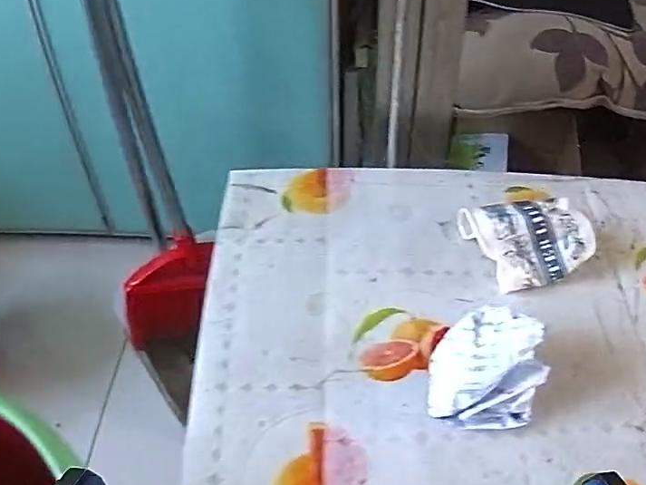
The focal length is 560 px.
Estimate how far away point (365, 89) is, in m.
0.760
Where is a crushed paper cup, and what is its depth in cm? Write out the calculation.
Pixel: (537, 245)
Edges: (521, 200), (535, 287)
Apparent size = √((535 - 521)² + (287 - 200)²) = 88 px
Actual size ≈ 6.3 cm
Distance from the camera = focal length × actual size / apparent size = 560 × 6.3 / 88 = 40.1 cm
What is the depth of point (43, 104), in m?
0.746
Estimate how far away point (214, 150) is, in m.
0.813
